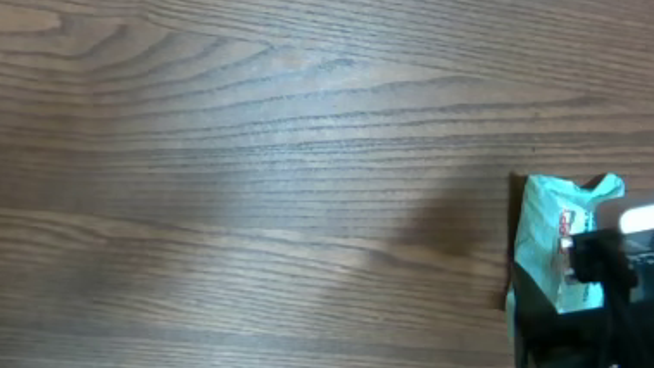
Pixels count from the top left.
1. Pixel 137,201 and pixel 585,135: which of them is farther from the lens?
pixel 585,135
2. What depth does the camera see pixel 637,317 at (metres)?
0.253
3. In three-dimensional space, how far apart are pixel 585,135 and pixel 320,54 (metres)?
0.203
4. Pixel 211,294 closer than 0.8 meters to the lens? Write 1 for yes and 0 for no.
1
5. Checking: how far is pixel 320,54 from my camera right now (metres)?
0.372
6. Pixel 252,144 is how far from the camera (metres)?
0.366
